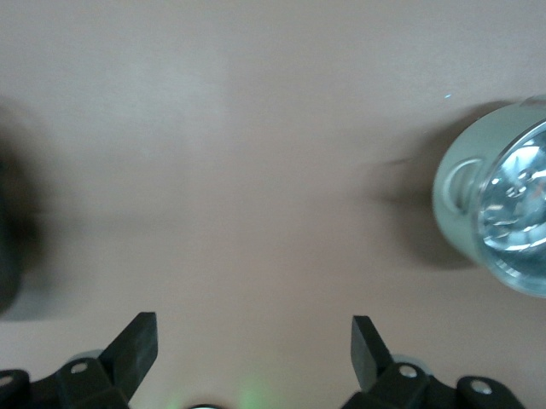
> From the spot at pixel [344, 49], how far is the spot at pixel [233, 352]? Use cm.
56.5cm
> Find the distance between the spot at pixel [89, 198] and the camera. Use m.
0.557m
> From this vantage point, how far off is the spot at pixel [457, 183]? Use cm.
42.0cm
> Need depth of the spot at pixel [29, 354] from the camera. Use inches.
25.8in
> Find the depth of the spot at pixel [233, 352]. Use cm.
63.8cm
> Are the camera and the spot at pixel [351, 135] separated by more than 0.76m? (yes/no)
no
